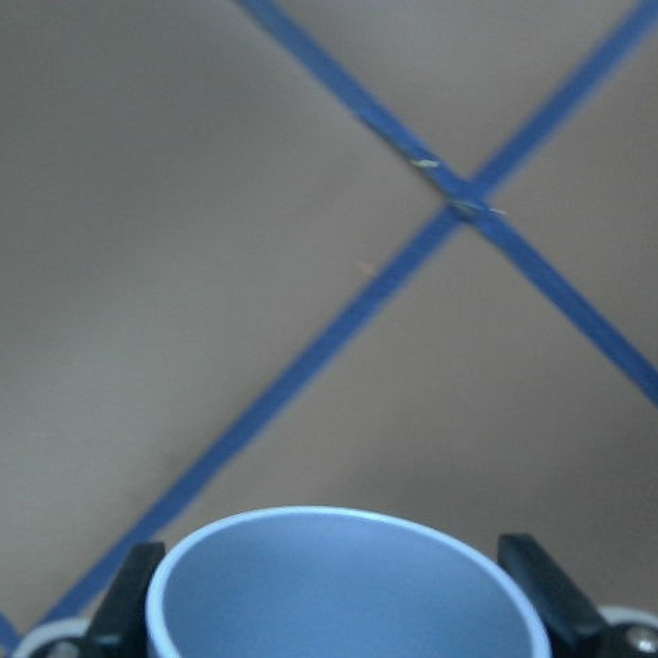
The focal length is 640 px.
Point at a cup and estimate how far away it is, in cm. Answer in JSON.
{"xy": [280, 581], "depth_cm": 17.1}
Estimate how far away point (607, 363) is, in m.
0.244
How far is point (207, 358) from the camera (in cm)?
24.3
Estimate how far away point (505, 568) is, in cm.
14.3
